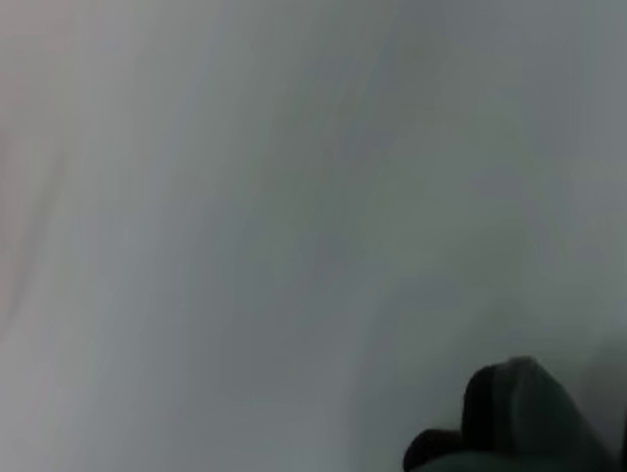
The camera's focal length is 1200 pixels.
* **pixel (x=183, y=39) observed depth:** 0.33 m
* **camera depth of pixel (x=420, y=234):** 0.33 m
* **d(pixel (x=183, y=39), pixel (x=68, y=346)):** 0.09 m
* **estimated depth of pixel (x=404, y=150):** 0.33 m
